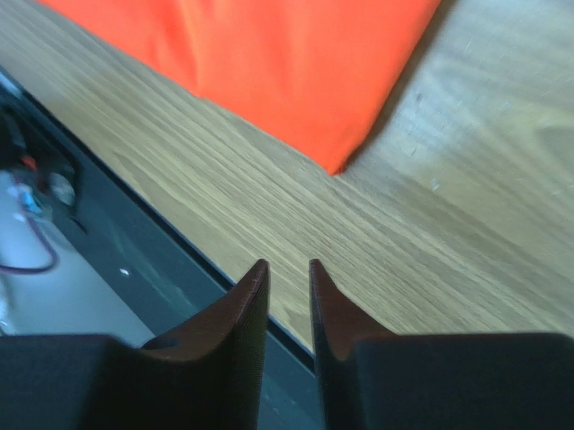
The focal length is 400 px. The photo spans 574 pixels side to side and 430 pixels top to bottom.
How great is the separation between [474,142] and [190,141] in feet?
0.578

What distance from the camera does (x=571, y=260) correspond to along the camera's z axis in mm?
150

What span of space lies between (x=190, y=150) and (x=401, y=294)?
0.532ft

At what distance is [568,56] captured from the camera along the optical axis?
12.9 cm

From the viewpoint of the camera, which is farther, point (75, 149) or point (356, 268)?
point (75, 149)

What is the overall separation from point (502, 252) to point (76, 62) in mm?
325

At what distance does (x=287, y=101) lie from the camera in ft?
0.639

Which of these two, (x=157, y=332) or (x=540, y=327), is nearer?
(x=540, y=327)

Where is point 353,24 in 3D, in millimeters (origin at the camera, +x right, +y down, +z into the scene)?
(27, -78, 161)

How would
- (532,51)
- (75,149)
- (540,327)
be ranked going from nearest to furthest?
1. (532,51)
2. (540,327)
3. (75,149)

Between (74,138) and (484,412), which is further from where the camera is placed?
(74,138)

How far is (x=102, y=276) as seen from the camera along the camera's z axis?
1.371 ft

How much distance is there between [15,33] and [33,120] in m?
0.077

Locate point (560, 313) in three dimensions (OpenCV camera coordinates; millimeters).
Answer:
(114, 41, 159)

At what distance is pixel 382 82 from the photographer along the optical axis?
0.531 ft

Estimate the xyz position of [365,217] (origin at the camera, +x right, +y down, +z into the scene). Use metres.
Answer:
(0.040, 0.001, 0.201)

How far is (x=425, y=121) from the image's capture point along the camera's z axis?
0.166 meters

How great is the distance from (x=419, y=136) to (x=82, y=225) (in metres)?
0.358

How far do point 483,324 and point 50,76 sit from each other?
0.378 meters

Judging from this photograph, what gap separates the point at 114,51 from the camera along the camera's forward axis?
279mm

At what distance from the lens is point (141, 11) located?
0.224 m

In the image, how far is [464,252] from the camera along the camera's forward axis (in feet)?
0.576

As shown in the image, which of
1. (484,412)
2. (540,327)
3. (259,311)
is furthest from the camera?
(540,327)
